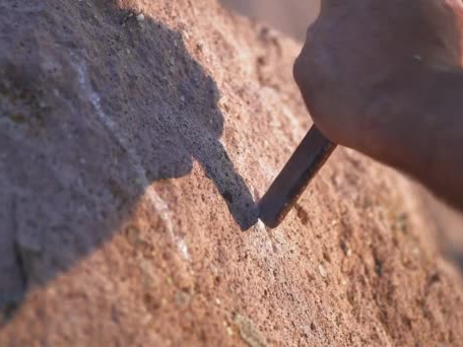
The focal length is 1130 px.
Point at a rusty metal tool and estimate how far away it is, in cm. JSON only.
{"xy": [294, 177], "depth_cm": 72.7}
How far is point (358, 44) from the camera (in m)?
0.681
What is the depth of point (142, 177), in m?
0.640
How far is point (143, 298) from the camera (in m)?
0.605
